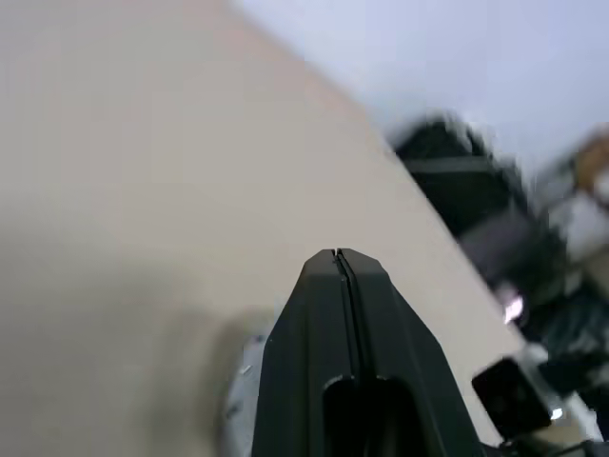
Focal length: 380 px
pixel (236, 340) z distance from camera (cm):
19.3
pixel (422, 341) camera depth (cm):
6.5
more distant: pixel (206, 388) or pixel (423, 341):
pixel (206, 388)
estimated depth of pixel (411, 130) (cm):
85.7
